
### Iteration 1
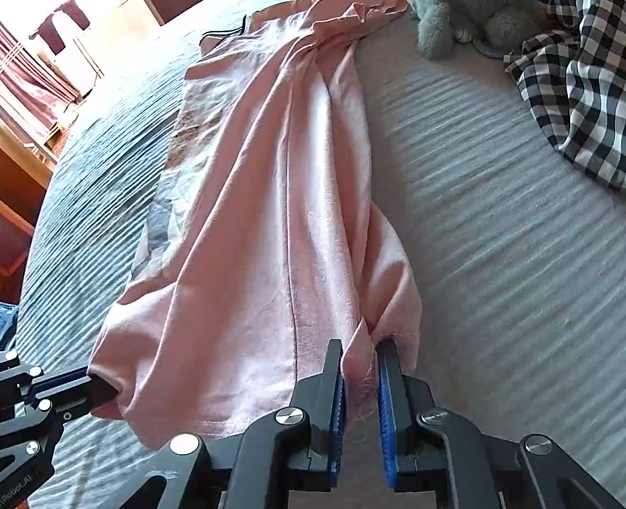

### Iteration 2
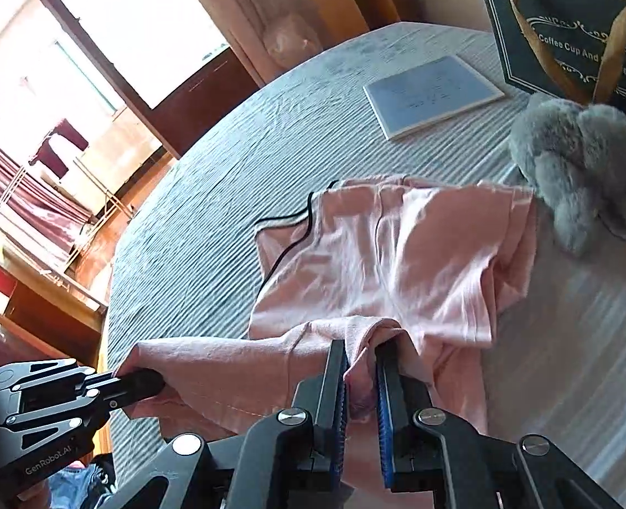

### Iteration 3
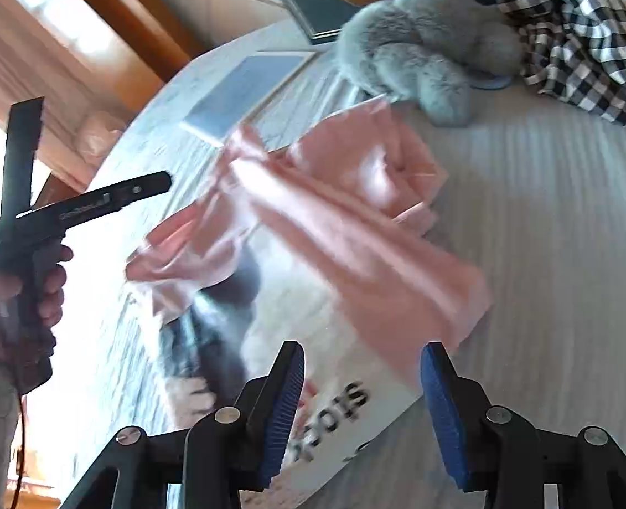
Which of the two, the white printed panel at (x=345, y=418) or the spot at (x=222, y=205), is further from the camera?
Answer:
The spot at (x=222, y=205)
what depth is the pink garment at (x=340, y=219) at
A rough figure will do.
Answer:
0.19 meters
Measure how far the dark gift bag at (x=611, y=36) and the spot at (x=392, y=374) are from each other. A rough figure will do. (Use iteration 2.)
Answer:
0.30 meters
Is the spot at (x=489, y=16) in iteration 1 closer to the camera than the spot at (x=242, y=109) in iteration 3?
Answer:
Yes
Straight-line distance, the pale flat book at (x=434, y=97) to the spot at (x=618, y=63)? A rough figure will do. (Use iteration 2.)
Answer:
0.27 meters
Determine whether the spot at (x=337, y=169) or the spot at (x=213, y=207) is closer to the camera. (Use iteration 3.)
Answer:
The spot at (x=337, y=169)
